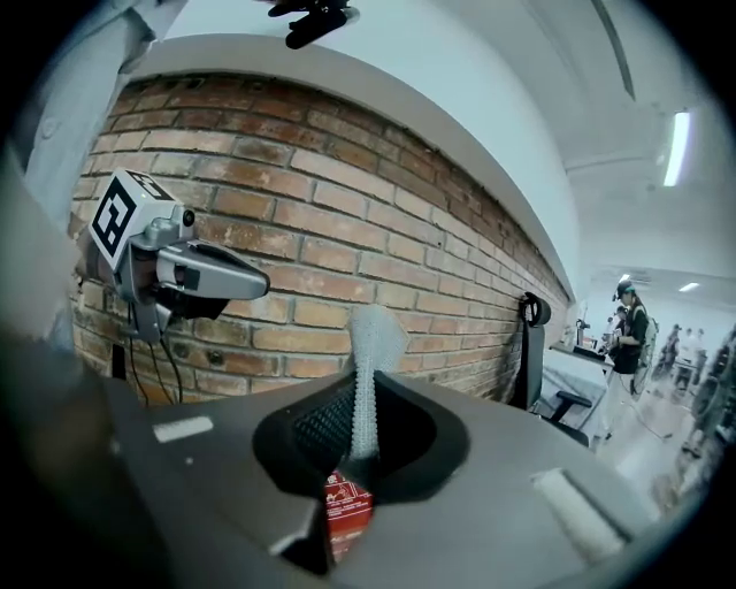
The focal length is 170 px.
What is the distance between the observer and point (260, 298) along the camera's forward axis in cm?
29.3

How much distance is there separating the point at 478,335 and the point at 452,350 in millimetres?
164

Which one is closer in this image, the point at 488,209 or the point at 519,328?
the point at 488,209

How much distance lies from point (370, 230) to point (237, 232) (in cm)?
26.7

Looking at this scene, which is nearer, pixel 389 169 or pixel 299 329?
pixel 299 329

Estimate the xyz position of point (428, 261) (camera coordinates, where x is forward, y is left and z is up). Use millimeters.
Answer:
(449, -161, 76)

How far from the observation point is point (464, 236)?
0.505 meters

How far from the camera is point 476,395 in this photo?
669 millimetres

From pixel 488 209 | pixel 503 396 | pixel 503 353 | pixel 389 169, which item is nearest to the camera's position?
pixel 389 169

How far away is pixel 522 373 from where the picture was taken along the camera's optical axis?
1.928 ft

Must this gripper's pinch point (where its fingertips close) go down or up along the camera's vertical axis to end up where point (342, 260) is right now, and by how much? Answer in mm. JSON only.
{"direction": "up", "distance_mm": 114}

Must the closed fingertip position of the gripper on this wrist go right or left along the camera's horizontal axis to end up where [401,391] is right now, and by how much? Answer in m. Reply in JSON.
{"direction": "right", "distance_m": 0.023}

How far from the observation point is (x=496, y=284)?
0.621 m

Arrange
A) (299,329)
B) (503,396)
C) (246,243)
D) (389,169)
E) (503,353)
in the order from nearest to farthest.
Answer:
(246,243) → (299,329) → (389,169) → (503,353) → (503,396)

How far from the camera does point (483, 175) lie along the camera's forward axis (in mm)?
422

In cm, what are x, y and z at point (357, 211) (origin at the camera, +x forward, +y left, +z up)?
(35.3, 2.4, 17.0)

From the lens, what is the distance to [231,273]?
129 millimetres

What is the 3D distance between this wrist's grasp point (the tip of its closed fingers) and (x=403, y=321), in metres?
0.341

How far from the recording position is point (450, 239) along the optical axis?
478mm

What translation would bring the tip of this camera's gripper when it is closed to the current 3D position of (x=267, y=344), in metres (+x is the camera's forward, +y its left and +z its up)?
(0.198, 0.191, -0.054)

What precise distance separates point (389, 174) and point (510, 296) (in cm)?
76.6

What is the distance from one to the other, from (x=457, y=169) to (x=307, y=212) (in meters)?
0.506

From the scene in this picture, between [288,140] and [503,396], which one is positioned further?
[503,396]

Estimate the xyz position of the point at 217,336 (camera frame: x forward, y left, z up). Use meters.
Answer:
(0.263, 0.285, -0.088)

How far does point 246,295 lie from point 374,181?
359mm

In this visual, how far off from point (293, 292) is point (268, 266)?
0.069 meters

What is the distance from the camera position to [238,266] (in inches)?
5.63
